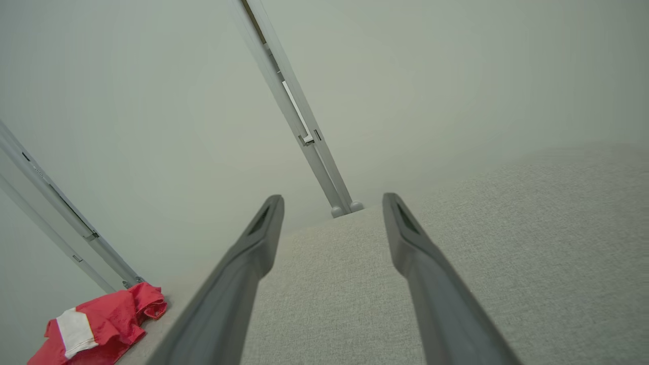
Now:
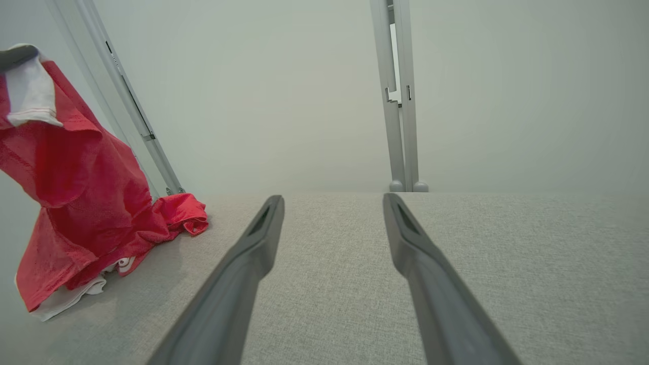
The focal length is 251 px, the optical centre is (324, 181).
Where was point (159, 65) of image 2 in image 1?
[86, 165]
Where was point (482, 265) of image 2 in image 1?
[379, 262]
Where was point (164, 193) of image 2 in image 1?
[121, 287]
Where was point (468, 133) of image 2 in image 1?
[373, 152]
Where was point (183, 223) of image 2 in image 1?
[144, 310]
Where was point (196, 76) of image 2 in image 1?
[127, 166]
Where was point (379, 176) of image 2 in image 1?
[318, 207]
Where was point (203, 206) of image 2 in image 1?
[158, 289]
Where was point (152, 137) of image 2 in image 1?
[95, 235]
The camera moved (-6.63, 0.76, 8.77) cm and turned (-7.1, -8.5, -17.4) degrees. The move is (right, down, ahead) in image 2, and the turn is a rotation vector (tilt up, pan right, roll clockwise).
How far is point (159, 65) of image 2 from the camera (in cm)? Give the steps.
Same point in image 1: (86, 165)
Lens distortion: too large to triangulate
Depth ≈ 87.3 cm
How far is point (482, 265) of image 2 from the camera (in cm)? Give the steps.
Same point in image 1: (379, 262)
Lens distortion: small
Corrected for the turn = (379, 262) rotated by (7.1, 8.5, 17.4) degrees = (394, 250)
Shift in x = 394 − 482 = -88 px
Pixels from centre = 394 − 324 = 70 px
Depth = (focal length × move right − pixels from centre × move ahead) ÷ shift = (251 × (-6.63) − 70 × 8.77) ÷ (-88) = (-1664.13 − 613.9) ÷ (-88) = -2278.03 ÷ (-88) = 25.9 cm
